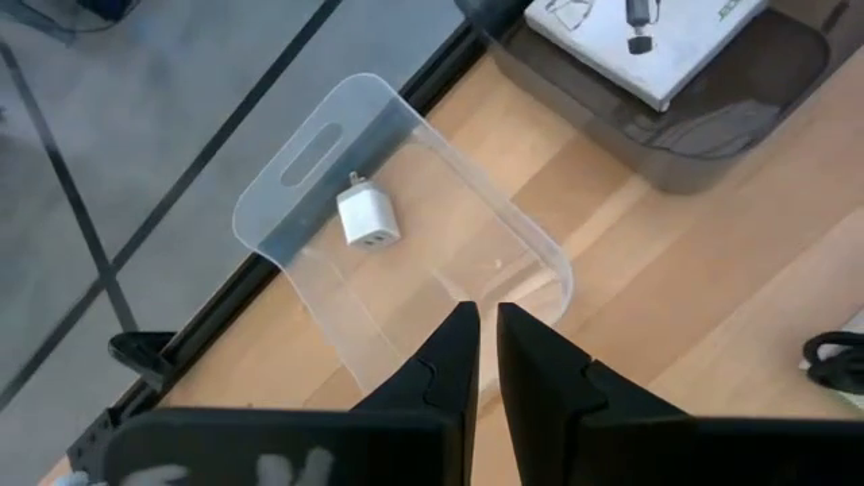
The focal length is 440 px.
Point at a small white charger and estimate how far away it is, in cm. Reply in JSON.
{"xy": [367, 215], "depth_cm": 29.9}
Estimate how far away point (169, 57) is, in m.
1.84
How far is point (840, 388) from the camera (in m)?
0.20
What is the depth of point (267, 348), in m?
0.35
